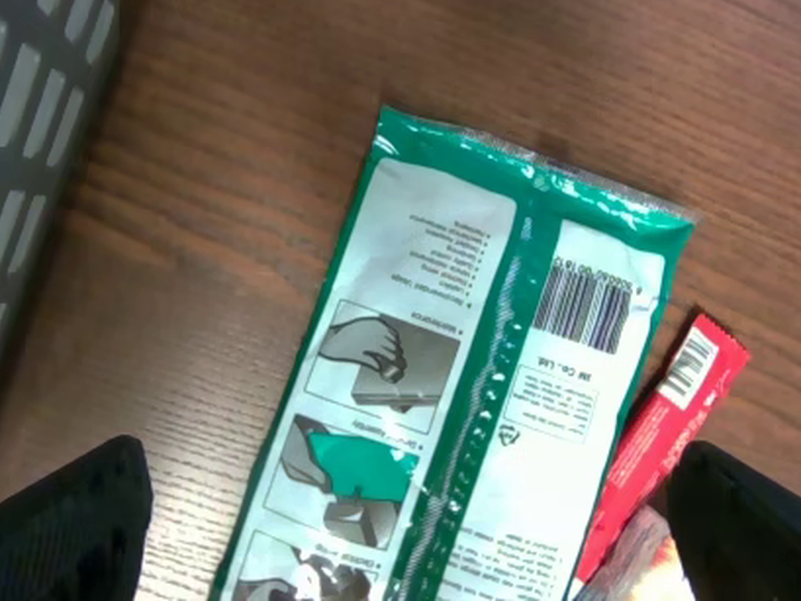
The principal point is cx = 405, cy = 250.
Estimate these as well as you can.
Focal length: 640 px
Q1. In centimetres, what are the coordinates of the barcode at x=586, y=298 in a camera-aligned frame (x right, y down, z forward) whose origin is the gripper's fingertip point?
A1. (7.4, -1.4, 16.3)

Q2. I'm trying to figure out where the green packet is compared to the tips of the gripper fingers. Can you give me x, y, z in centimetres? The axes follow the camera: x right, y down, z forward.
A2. (1.2, 4.9, 15.3)

